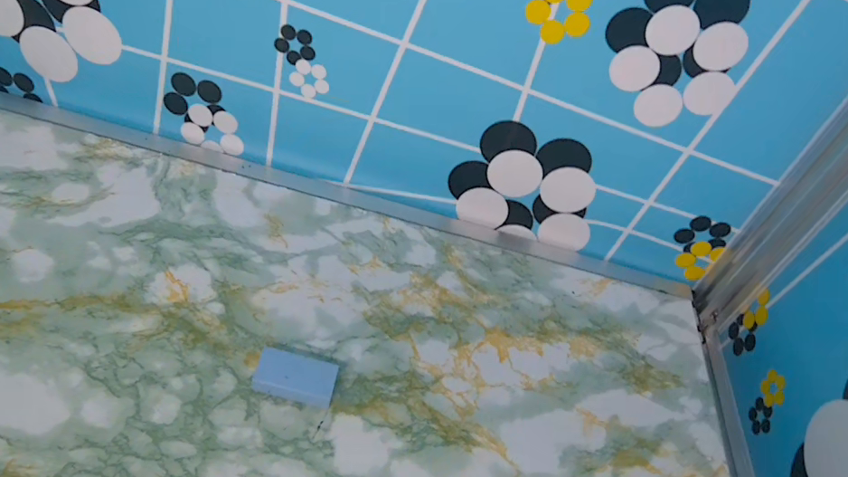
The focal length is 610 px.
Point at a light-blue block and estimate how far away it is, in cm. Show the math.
Pixel: (298, 378)
Opposite edges: (257, 368), (334, 387)
Apparent size = sqrt((334 - 257)^2 + (387 - 368)^2) = 79 px
True size ≈ 5.9 cm
Depth = focal length * true size / apparent size = 610 * 5.9 / 79 = 45.6 cm
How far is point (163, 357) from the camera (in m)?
0.462
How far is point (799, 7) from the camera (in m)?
0.485
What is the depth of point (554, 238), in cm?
67.8
